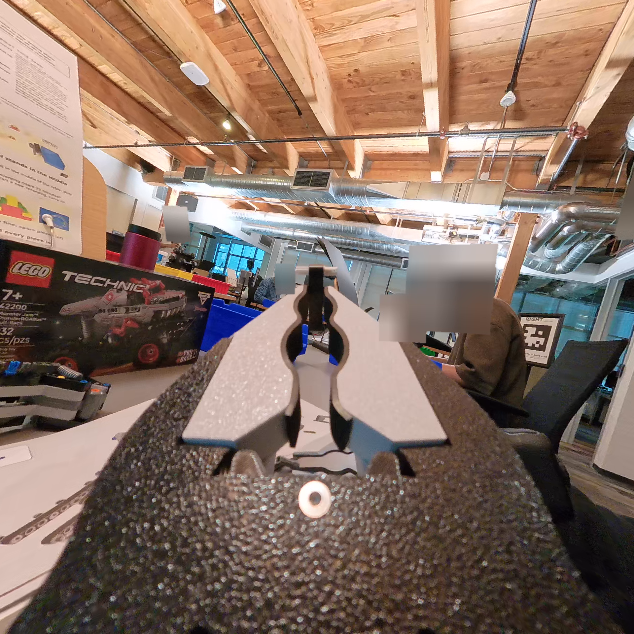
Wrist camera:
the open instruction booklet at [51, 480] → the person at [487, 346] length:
1.114 meters
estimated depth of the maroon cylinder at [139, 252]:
0.515 meters
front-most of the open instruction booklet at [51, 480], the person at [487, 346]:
The open instruction booklet
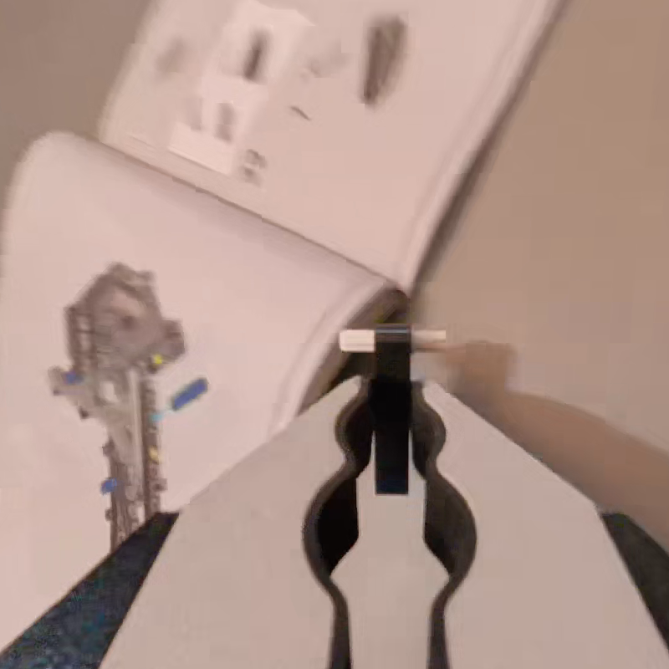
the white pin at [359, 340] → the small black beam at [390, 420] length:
0.018 meters
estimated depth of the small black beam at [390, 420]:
0.145 meters
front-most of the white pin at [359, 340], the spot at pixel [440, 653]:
The spot at pixel [440, 653]
